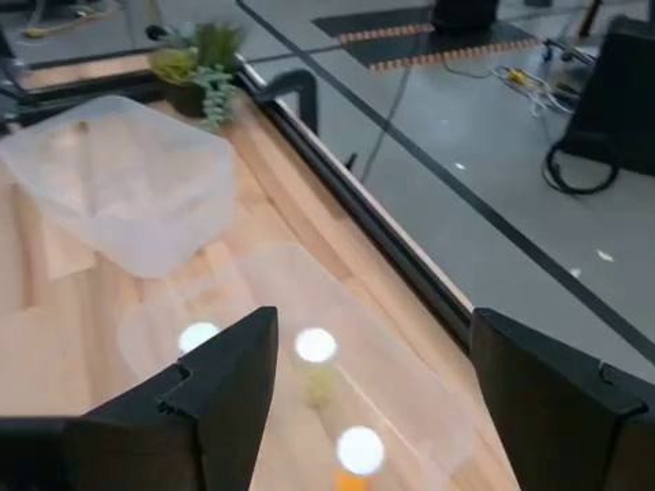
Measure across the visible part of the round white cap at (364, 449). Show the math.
Real size ≈ 2.5 cm
Edges: (340, 462), (380, 442)
Size in the image = √((380 - 340)² + (462 - 442)²) = 45 px
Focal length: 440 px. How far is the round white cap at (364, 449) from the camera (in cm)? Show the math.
Distance from the camera = focal length × real size / size in the image = 440 × 2.5 / 45 = 24.4 cm
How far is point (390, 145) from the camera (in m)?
2.157
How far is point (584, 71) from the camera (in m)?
2.641
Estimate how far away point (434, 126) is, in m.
2.305
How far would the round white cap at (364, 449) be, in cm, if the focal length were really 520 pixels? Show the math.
Distance from the camera = focal length × real size / size in the image = 520 × 2.5 / 45 = 28.9 cm
